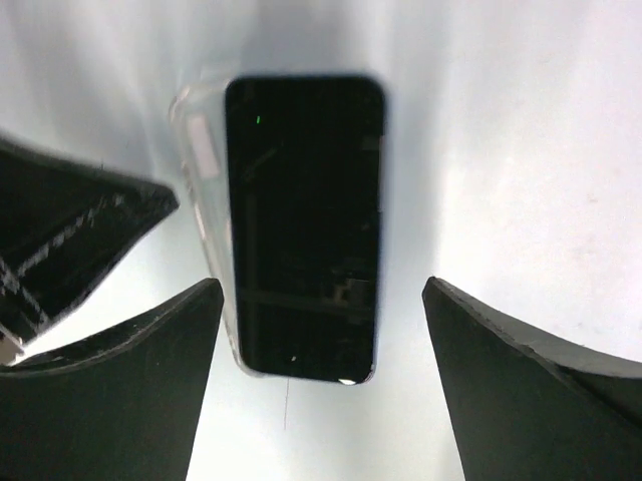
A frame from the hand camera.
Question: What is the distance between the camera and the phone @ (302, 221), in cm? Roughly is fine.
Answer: 20 centimetres.

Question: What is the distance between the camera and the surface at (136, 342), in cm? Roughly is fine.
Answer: 9 centimetres.

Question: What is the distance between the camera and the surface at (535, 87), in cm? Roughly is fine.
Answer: 18 centimetres.

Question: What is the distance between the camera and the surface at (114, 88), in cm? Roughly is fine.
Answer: 20 centimetres.

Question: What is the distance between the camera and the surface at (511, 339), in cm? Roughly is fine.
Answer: 9 centimetres.

